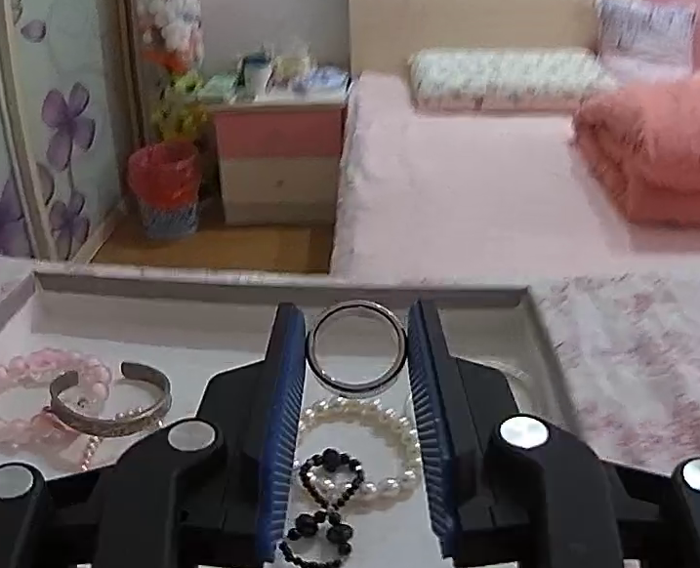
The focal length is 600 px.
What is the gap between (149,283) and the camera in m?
0.370

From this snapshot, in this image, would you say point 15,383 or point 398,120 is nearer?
point 15,383

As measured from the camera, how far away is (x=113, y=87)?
80.46 inches

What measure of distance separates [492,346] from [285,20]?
2029 mm

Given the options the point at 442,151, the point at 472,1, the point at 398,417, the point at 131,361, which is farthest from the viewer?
the point at 472,1

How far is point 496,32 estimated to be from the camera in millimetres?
1999

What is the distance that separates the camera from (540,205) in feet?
3.974

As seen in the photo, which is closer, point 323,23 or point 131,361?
point 131,361

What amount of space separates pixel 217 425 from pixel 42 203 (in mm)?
1748

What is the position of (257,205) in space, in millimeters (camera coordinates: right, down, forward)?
(-325, -271, 2086)

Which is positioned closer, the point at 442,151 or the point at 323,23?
the point at 442,151

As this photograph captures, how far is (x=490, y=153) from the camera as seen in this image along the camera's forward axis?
4.776 feet

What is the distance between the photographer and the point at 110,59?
6.530 ft

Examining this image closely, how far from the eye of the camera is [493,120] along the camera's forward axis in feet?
5.431

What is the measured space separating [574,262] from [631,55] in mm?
1293

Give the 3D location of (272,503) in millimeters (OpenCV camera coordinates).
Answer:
(-10, 30, 79)

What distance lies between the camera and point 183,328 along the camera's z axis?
1.209 feet

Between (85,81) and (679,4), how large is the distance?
220.0 cm

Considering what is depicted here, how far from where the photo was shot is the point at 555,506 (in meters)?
0.068

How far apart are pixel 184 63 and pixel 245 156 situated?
426mm

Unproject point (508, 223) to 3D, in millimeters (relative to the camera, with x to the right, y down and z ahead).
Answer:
(310, -115, 1154)

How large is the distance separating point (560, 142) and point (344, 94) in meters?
0.765

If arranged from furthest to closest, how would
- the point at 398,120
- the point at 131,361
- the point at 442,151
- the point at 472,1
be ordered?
1. the point at 472,1
2. the point at 398,120
3. the point at 442,151
4. the point at 131,361
